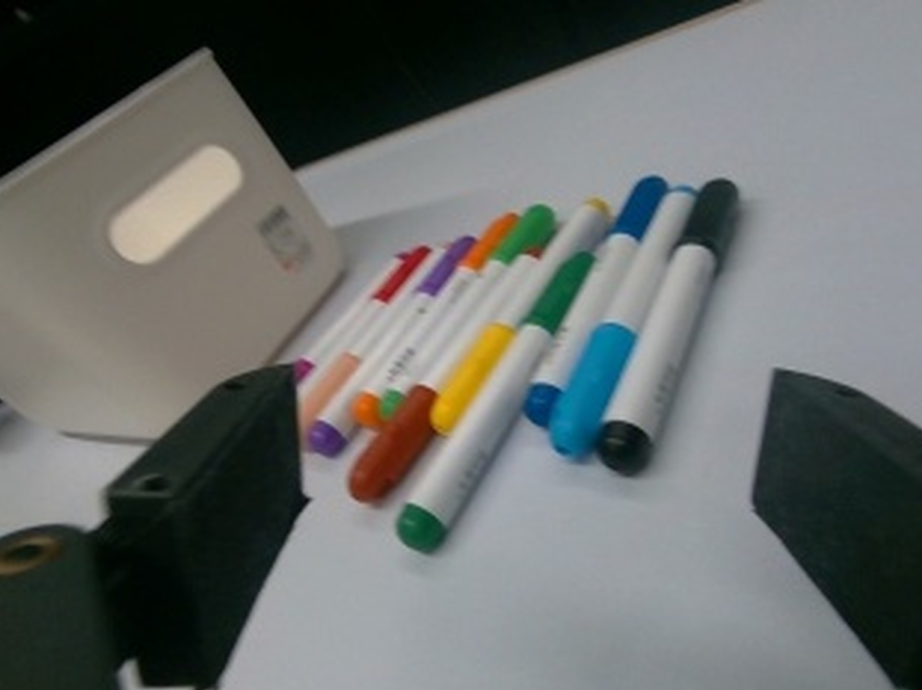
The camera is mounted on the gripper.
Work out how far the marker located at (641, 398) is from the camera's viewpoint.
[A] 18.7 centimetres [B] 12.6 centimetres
[A] 18.7 centimetres
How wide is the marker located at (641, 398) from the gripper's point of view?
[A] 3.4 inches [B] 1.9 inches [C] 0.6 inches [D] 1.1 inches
[C] 0.6 inches
